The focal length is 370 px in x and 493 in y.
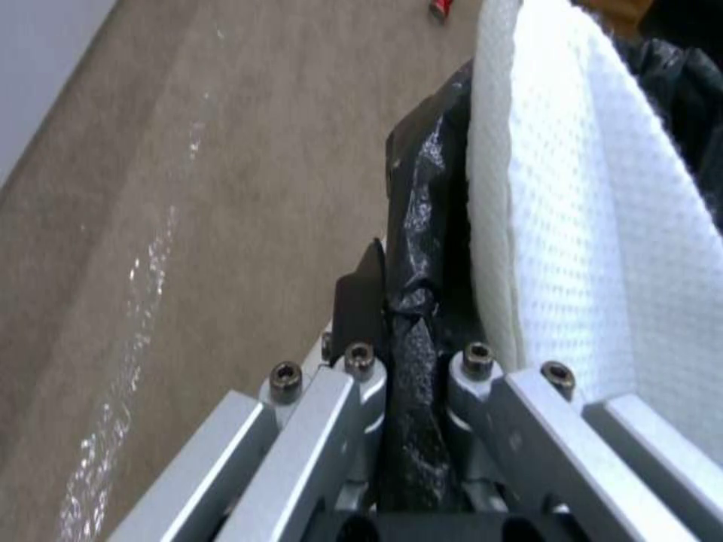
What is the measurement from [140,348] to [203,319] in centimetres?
8.7

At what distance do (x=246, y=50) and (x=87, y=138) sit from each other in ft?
1.148

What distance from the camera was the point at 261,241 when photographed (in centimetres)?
63.3

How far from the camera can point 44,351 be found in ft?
1.589

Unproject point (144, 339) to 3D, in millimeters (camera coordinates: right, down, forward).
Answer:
(-307, 74, 522)

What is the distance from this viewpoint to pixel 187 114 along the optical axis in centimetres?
70.9

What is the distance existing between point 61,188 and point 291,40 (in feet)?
1.739

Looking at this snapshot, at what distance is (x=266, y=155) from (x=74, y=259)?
33.4cm

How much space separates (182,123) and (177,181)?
111 millimetres

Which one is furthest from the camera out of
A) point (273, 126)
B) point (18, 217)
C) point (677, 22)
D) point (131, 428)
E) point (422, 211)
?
point (677, 22)

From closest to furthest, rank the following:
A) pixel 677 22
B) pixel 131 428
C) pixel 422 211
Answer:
1. pixel 422 211
2. pixel 131 428
3. pixel 677 22

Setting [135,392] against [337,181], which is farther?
[337,181]

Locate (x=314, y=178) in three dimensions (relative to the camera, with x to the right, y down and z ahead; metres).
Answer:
(-0.090, -0.134, 0.720)

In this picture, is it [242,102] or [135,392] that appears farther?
[242,102]

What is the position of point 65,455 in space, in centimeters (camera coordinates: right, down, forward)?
(-35.9, 17.0, 44.4)

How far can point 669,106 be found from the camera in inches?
5.79

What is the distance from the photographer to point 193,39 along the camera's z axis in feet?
2.617

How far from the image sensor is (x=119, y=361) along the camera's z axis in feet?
1.643

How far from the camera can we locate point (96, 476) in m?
0.443

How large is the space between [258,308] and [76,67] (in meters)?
0.500

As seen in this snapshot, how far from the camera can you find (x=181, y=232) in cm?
60.3

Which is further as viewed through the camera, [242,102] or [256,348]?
[242,102]

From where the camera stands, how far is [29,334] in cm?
48.9
